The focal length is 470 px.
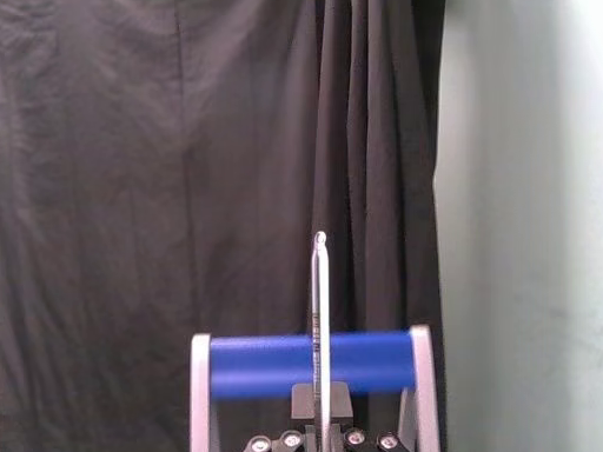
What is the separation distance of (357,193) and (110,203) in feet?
2.403

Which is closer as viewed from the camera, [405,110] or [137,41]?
[405,110]

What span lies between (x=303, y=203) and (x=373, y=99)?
1.135ft

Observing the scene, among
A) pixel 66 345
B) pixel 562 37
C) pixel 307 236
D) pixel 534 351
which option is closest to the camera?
pixel 562 37

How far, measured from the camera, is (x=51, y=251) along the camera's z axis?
1358 millimetres

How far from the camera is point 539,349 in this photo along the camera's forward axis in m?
0.965

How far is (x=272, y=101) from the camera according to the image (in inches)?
48.37

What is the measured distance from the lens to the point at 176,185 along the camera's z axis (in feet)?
4.173

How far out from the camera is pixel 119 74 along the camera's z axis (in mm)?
1282

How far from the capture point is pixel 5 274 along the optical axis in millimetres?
1383

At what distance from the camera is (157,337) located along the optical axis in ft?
4.278

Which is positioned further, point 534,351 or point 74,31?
point 74,31

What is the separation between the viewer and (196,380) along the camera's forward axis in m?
0.554

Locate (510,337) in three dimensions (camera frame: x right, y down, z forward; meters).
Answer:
(0.476, 0.254, 1.058)

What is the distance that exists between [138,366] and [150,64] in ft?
2.805

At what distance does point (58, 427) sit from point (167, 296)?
1.825 ft

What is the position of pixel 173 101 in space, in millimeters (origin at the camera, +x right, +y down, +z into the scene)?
(-349, -340, 1261)

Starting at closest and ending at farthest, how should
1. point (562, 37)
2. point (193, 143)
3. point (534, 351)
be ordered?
point (562, 37) < point (534, 351) < point (193, 143)

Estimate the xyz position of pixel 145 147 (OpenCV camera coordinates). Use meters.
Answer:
(-0.434, -0.218, 1.280)

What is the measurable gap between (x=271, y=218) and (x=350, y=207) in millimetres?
257

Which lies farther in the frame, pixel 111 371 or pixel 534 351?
pixel 111 371

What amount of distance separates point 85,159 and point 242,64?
0.529 meters

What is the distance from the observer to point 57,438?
1.375 meters
